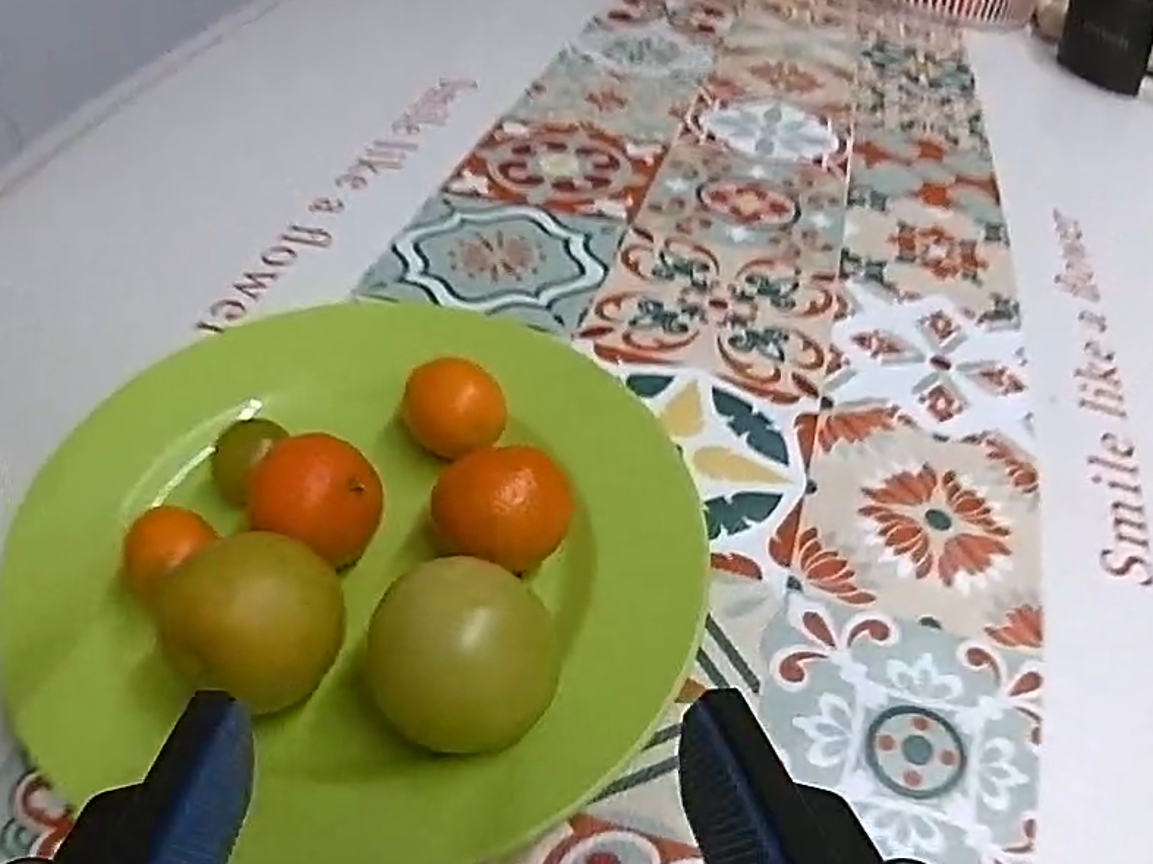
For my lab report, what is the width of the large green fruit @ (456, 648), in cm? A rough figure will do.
Approx. 5 cm

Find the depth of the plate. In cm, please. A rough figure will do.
Approx. 21 cm

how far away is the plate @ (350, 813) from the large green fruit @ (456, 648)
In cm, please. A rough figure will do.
Approx. 5 cm

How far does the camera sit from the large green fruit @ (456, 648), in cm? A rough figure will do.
Approx. 21 cm

